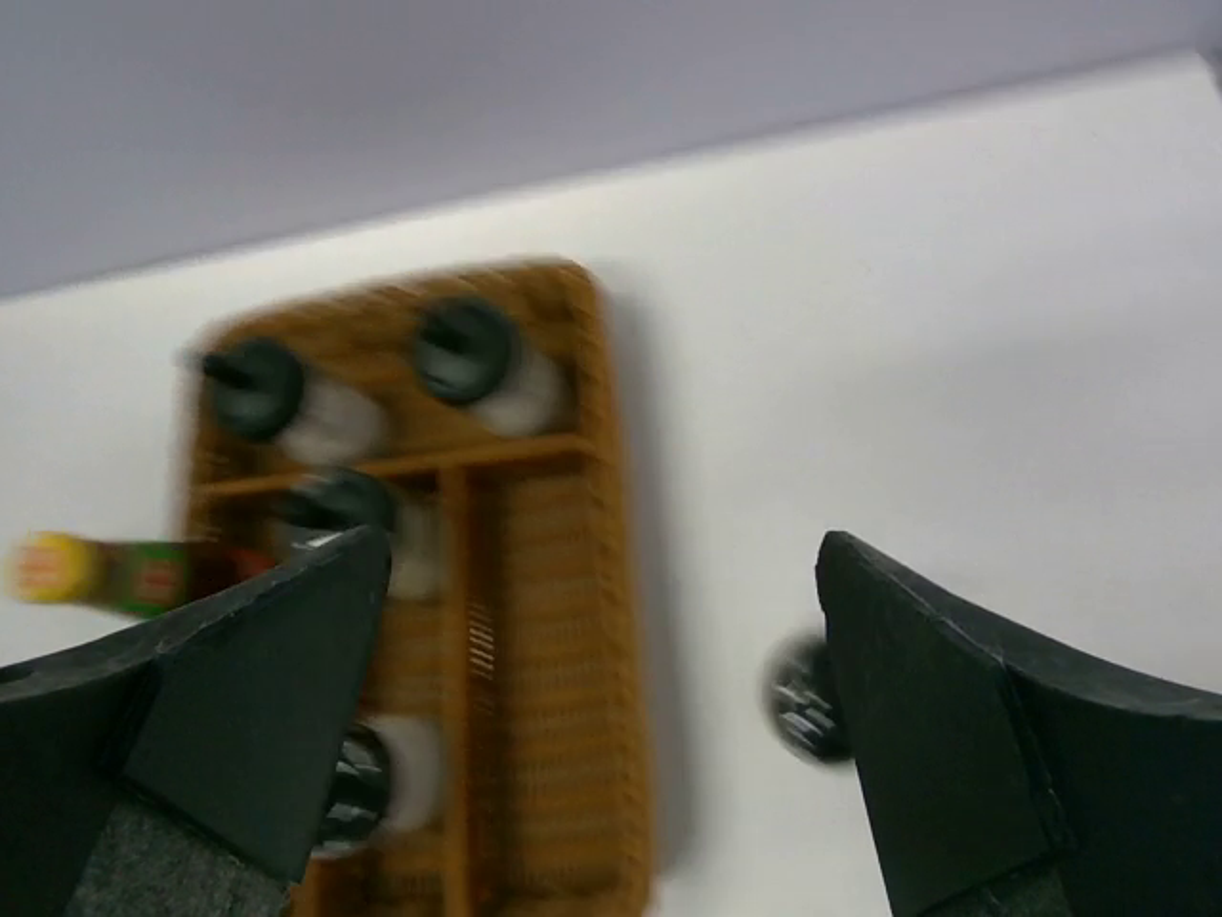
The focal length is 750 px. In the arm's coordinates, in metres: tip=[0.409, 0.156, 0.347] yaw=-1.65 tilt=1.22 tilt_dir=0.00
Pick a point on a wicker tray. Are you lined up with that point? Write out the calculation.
Wicker tray: pixel (520, 658)
Spot straight below the gripper: (736, 660)
Error right in the picture ~ -0.132 m
Error up in the picture ~ 0.002 m
Picture right, in the arm's axes = (cos(yaw), sin(yaw)) = (cos(-1.65), sin(-1.65)) = (-0.079, -0.997)
Picture up, in the arm's axes = (-sin(yaw), cos(yaw)) = (0.997, -0.079)
Move = error right * picture right + error up * picture up = -0.132 * (-0.079, -0.997) + 0.002 * (0.997, -0.079) = (0.012, 0.131) m
New position = tip + move = (0.409, 0.156) + (0.012, 0.131) = (0.421, 0.287) m
Distance to move = sqrt(0.012**2 + 0.131**2) = 0.132 m
Lined up (within 0.02 m)? 0.132 >= 0.02, so no
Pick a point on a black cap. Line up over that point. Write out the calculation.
Black cap: pixel (464, 342)
Spot straight below the gripper: (736, 660)
Error right in the picture ~ -0.128 m
Error up in the picture ~ 0.158 m
Picture right, in the arm's axes = (cos(yaw), sin(yaw)) = (cos(-1.65), sin(-1.65)) = (-0.079, -0.997)
Picture up, in the arm's axes = (-sin(yaw), cos(yaw)) = (0.997, -0.079)
Move = error right * picture right + error up * picture up = -0.128 * (-0.079, -0.997) + 0.158 * (0.997, -0.079) = (0.168, 0.115) m
New position = tip + move = (0.409, 0.156) + (0.168, 0.115) = (0.577, 0.271) m
Distance to move = sqrt(0.168**2 + 0.115**2) = 0.204 m
Lined up before the move (within 0.02 m)? 0.204 >= 0.02, so no
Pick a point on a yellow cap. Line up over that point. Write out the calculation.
Yellow cap: pixel (52, 568)
Spot straight below the gripper: (736, 660)
Error right in the picture ~ -0.277 m
Error up in the picture ~ 0.026 m
Picture right, in the arm's axes = (cos(yaw), sin(yaw)) = (cos(-1.65), sin(-1.65)) = (-0.079, -0.997)
Picture up, in the arm's axes = (-sin(yaw), cos(yaw)) = (0.997, -0.079)
Move = error right * picture right + error up * picture up = -0.277 * (-0.079, -0.997) + 0.026 * (0.997, -0.079) = (0.048, 0.274) m
New position = tip + move = (0.409, 0.156) + (0.048, 0.274) = (0.457, 0.430) m
Distance to move = sqrt(0.048**2 + 0.274**2) = 0.278 m
Lined up before the move (within 0.02 m)? 0.278 >= 0.02, so no
